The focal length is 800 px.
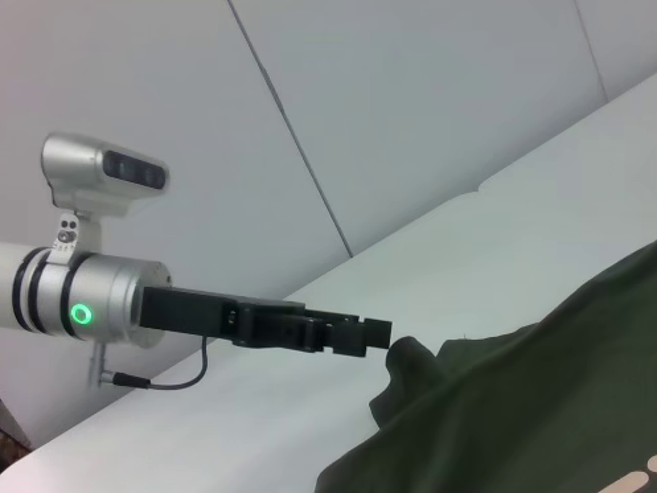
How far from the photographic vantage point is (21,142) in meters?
0.794

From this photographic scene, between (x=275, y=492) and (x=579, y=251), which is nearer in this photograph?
(x=275, y=492)

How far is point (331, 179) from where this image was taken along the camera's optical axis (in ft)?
3.010

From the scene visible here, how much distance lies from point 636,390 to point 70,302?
34.4 cm

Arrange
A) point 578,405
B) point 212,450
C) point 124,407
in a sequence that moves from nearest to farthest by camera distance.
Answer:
point 578,405
point 212,450
point 124,407

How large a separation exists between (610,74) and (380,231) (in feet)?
1.173

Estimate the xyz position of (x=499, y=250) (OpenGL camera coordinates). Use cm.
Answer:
(16.1, -0.4, -75.2)

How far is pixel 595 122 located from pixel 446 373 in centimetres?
49.8

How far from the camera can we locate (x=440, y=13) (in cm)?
92.1

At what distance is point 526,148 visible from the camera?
0.989 meters

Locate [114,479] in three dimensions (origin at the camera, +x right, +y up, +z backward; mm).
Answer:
(-184, -200, -693)

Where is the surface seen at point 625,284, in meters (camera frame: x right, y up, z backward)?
(0.216, -0.028, -0.579)

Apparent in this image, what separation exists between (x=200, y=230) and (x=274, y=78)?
0.183 meters

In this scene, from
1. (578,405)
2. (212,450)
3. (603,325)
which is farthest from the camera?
(212,450)

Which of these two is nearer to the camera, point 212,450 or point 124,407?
point 212,450

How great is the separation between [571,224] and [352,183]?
28.2cm

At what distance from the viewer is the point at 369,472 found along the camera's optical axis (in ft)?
1.660

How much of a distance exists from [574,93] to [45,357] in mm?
690

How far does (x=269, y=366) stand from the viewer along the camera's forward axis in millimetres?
753

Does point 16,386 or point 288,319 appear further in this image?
point 16,386

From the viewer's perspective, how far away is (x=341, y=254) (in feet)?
3.085

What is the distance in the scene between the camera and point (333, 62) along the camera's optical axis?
0.892 metres

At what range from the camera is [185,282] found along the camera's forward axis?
0.878 metres
